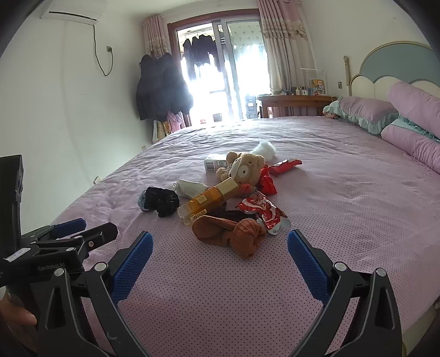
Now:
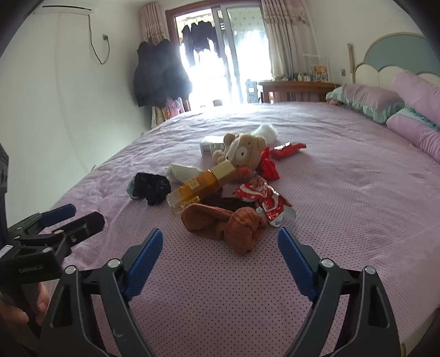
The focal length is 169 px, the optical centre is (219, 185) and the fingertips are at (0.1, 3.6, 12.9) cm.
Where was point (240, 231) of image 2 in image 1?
[243, 238]
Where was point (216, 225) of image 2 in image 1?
[223, 234]
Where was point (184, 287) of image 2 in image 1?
[196, 286]
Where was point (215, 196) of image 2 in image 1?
[220, 209]
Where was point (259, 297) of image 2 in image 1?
[263, 295]
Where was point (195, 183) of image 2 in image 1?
[202, 197]
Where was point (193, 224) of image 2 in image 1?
[202, 233]
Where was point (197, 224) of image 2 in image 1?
[206, 233]
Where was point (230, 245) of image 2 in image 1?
[234, 251]
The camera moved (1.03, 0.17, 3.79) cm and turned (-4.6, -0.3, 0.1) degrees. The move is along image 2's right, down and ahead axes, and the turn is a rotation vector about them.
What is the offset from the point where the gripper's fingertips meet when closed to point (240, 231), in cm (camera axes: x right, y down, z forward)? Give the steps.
In image 1: (243, 238)
Lens distortion: small
With the camera's turn undone = (243, 238) rotated by (4.6, 0.3, -0.1) degrees = (243, 223)
Shift in y = 223 − 231 = -8 px, too small to triangulate
Estimated depth ≈ 18.3 cm
Right of the camera ≈ 2.4 cm
Down from the camera ≈ 5.2 cm
From the fingertips = (right, down, depth) − fingertips = (2.4, 5.2, 18.3) − (0.1, 3.6, 12.9) = (2.3, 1.6, 5.4) cm
Between the fingers? no
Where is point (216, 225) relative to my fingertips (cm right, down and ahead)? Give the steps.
In image 1: (223, 234)
Lens distortion: small
With the camera's turn undone = (223, 234) rotated by (4.6, 0.3, -0.1) degrees = (224, 220)
Shift in x = 224 − 216 = 8 px, too small to triangulate
Estimated depth ≈ 20.8 cm
Right of the camera ≈ -0.3 cm
Down from the camera ≈ 5.1 cm
From the fingertips = (right, down, depth) − fingertips = (-0.3, 5.1, 20.8) − (0.1, 3.6, 12.9) = (-0.4, 1.5, 7.9) cm
Between the fingers? no
